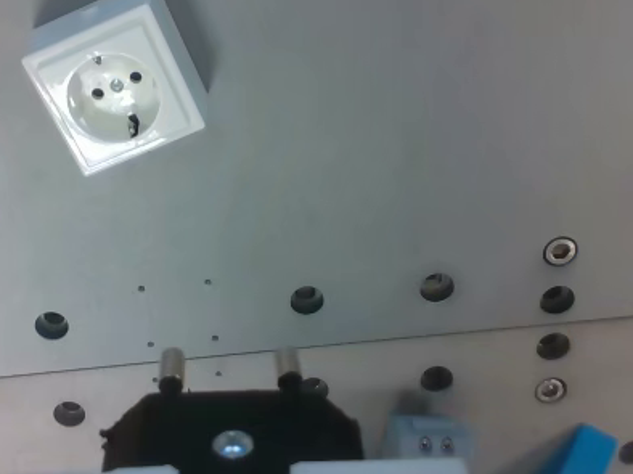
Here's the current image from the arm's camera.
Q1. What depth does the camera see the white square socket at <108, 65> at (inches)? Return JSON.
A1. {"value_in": 16.8}

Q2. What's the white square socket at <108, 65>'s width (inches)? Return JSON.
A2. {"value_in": 2.6}

